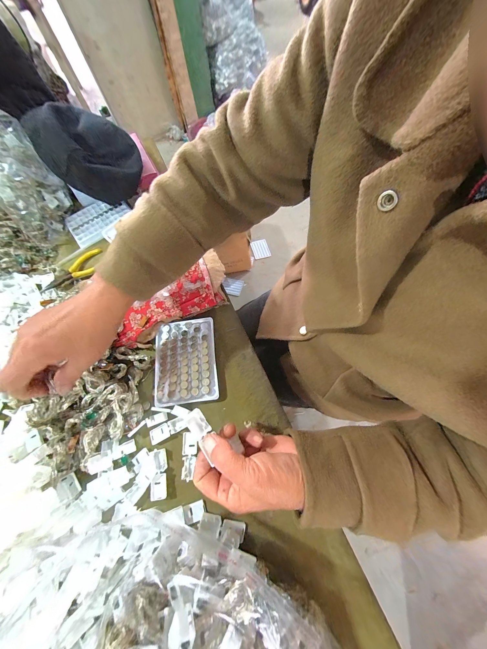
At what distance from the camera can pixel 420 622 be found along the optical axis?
705 mm

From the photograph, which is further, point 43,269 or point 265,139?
point 43,269

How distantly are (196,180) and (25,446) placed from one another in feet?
1.316

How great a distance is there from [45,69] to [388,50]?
6.031 feet

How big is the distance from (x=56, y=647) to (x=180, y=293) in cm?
41.4

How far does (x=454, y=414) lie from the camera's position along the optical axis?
0.552ft

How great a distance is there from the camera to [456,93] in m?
0.098

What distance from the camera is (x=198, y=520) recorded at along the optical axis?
265 mm

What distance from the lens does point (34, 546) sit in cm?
23.9

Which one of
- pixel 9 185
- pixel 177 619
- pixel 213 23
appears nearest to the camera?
pixel 177 619

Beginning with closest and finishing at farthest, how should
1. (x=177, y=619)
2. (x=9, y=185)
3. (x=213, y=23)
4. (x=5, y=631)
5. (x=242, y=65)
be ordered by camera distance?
(x=177, y=619) < (x=5, y=631) < (x=9, y=185) < (x=213, y=23) < (x=242, y=65)

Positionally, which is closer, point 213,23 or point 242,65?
point 213,23

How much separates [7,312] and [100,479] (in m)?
0.326

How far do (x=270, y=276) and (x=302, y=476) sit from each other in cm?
109.8

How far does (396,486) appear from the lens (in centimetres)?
19.3

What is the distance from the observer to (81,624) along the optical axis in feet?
0.743

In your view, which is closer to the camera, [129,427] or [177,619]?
[177,619]

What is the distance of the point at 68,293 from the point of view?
1.256 ft

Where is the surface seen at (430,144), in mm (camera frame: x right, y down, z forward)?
(94, -90, 110)

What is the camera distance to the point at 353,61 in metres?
0.139

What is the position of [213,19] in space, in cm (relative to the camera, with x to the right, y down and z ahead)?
(-15.9, -162.8, 117.0)

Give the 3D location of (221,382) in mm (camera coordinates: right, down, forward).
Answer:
(-34, 87, 330)

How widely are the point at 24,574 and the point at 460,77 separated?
507mm
